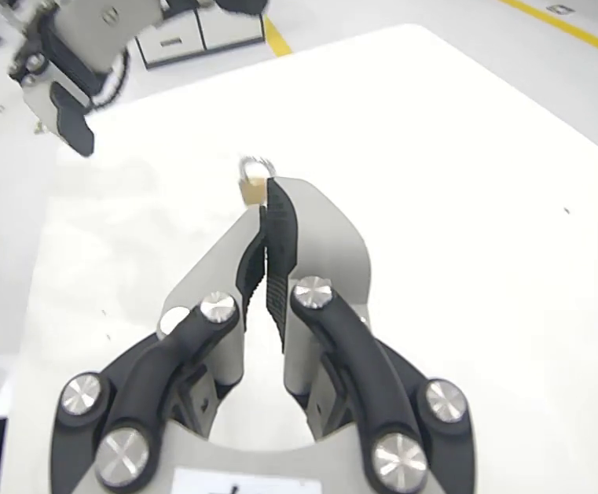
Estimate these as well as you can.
distance from camera to the spot at pixel column 218, row 189? Round it. approximately 41 cm
What's the camera depth reading for the spot at pixel column 552, row 437? Round it. approximately 25 cm
Let me check the distance from the spot at pixel column 270, row 352 to the spot at pixel column 552, row 437. Round it. approximately 18 cm
dist the spot at pixel column 458, row 55 to the spot at pixel column 172, row 110? Round it. approximately 42 cm
In this picture, how far from the camera is the spot at pixel column 246, row 38? Round it. approximately 204 cm
Estimate how far from the lens the spot at pixel column 458, row 55 is. Round it. approximately 53 cm
